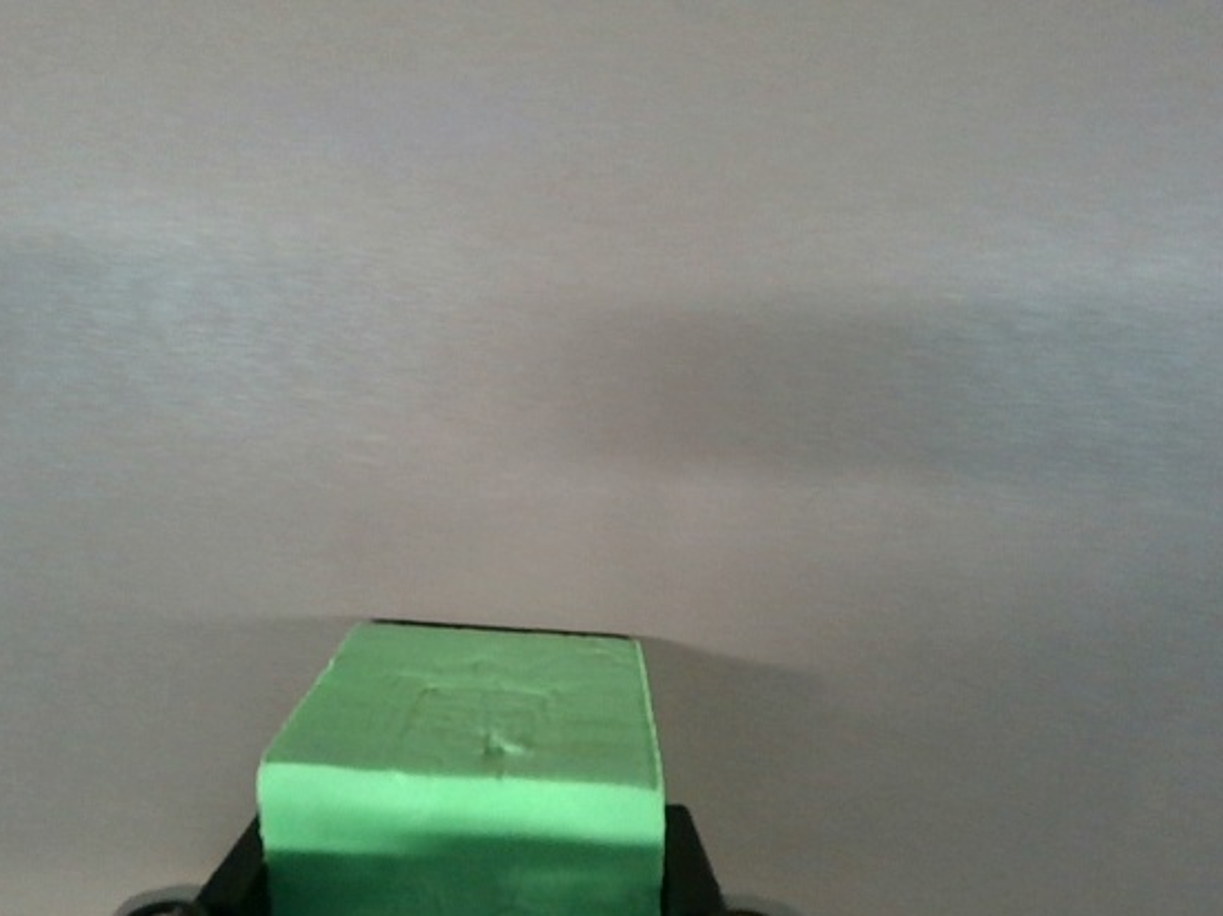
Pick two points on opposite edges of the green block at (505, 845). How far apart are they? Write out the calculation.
True span ~ 5.9 cm
Edge pixels: (265, 845), (661, 845)
Span in pixels = 661 - 265 = 396 px
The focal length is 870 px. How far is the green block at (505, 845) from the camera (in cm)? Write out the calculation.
Depth = focal length * true span / span in pixels = 870 * 5.9 / 396 = 13.0 cm
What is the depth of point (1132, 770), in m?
0.180
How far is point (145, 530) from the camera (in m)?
0.187
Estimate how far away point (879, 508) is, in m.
0.172
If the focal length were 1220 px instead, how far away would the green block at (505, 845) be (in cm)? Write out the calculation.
Depth = focal length * true span / span in pixels = 1220 * 5.9 / 396 = 18.2 cm
